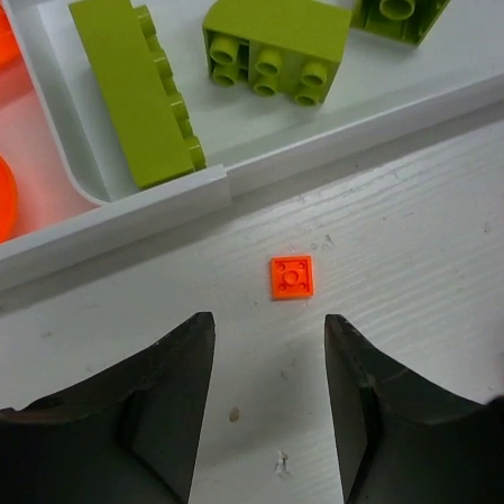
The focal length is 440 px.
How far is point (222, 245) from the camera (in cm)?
17.4
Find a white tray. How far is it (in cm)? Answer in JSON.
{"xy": [489, 51], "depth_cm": 18.6}
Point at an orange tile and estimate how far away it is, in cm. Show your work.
Location: (291, 272)
Opposite edges: (270, 279), (313, 276)
Size in the image = sqrt((313 - 270)^2 + (279 - 276)^2) = 43 px
Real size ≈ 1.7 cm
Depth = focal length * real size / size in the image = 440 * 1.7 / 43 = 17.4 cm
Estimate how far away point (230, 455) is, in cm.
17.0
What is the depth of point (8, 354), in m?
0.165
